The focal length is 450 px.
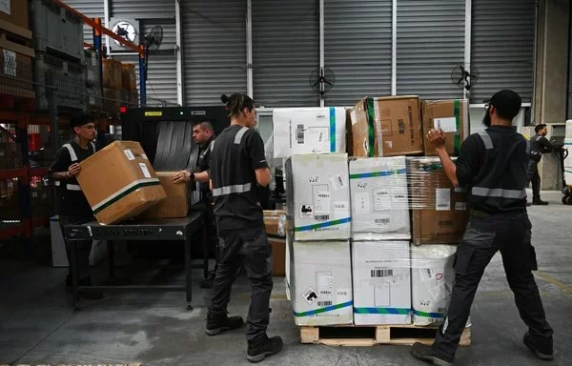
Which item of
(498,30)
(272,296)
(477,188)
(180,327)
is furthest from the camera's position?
(498,30)

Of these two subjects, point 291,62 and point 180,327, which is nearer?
point 180,327

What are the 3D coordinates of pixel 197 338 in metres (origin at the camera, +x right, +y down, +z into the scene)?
(-0.68, 1.20, 3.44)

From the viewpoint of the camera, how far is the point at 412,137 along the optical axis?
3234 mm

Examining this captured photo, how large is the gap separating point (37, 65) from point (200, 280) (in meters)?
3.13

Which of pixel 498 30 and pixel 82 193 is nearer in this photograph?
pixel 82 193

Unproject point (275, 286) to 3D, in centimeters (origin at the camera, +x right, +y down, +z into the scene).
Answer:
(-11, 110, 475)

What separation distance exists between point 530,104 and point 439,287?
1107 cm

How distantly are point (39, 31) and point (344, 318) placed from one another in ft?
15.6

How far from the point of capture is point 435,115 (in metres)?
3.22

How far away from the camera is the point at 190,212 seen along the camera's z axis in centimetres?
452

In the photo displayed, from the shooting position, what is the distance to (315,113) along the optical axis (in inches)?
131

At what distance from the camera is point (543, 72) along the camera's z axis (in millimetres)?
11828

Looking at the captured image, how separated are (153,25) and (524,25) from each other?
1004 centimetres

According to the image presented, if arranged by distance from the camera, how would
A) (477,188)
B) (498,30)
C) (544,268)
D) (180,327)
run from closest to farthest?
(477,188), (180,327), (544,268), (498,30)

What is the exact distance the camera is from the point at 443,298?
315 cm

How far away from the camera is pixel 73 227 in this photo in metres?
3.86

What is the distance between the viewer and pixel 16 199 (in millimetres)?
6039

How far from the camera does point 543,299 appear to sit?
4.23 meters

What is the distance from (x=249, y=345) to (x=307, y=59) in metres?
10.3

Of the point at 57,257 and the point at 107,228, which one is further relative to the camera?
the point at 57,257

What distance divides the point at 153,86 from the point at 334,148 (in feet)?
33.8

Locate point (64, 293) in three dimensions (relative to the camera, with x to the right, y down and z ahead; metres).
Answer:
(-2.27, 1.13, 4.58)
